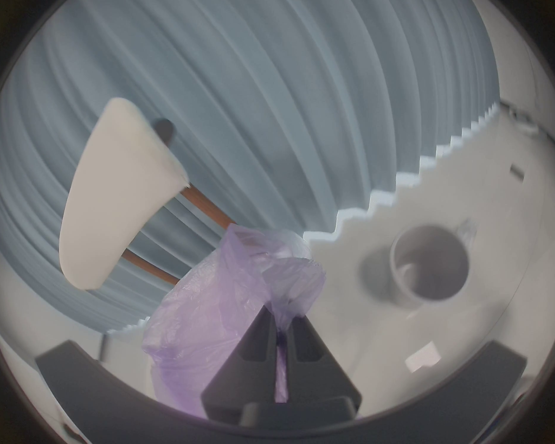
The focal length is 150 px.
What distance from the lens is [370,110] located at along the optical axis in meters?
0.417

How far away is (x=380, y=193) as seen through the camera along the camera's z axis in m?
0.692

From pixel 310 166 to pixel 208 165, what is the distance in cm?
32.2

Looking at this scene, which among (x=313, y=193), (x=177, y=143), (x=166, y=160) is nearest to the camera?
(x=166, y=160)

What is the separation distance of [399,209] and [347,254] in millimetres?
338

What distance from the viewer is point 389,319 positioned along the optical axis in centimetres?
40.2

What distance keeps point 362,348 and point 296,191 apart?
2.021ft

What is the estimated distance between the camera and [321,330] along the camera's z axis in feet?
1.627

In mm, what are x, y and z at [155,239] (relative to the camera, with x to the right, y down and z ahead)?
(-439, 64, 462)

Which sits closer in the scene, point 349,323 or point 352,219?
point 349,323

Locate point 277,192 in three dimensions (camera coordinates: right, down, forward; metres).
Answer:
(-0.001, -0.110, 0.576)

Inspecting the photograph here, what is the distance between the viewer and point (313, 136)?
49.4 centimetres

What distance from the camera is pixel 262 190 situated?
50.8cm

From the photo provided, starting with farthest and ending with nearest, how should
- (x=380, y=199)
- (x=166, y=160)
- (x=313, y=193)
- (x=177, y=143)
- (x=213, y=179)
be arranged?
(x=380, y=199)
(x=313, y=193)
(x=213, y=179)
(x=177, y=143)
(x=166, y=160)

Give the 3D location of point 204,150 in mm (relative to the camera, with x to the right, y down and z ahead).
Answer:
(-182, -180, 342)

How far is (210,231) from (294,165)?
361 millimetres

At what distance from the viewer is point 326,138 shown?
0.484 meters

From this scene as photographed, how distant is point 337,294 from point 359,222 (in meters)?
0.353

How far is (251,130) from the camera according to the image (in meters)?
0.415

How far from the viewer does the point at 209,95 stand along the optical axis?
34.2cm

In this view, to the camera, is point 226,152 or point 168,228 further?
point 168,228

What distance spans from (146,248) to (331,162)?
784 millimetres

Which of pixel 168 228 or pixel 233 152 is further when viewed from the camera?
pixel 168 228
